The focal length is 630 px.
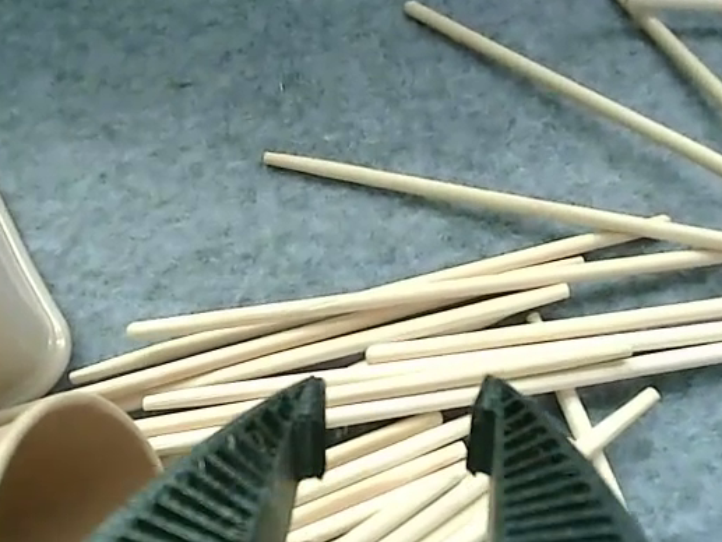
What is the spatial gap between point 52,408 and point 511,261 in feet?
0.430

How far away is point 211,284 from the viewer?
0.205 meters

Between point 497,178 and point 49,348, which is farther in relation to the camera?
point 497,178

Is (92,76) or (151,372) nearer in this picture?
(151,372)

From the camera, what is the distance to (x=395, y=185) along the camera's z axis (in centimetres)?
21.3

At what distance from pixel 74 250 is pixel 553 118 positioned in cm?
17.3

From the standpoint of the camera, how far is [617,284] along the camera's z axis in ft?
0.637

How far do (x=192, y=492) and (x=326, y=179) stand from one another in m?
0.145

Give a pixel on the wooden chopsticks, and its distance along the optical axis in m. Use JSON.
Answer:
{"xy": [571, 349], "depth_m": 0.176}

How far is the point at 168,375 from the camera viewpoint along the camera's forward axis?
18.5 cm

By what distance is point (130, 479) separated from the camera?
164 millimetres

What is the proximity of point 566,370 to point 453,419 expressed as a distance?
0.035 metres

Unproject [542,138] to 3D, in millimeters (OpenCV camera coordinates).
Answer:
(64, -46, 222)

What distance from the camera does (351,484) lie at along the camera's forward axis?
0.170 m

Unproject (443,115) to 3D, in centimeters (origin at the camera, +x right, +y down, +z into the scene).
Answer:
(3.0, -5.7, 23.1)

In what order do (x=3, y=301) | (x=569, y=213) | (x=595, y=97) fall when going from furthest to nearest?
(x=595, y=97) > (x=569, y=213) > (x=3, y=301)

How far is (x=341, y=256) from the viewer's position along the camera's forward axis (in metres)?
0.206

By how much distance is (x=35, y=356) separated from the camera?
0.607 feet
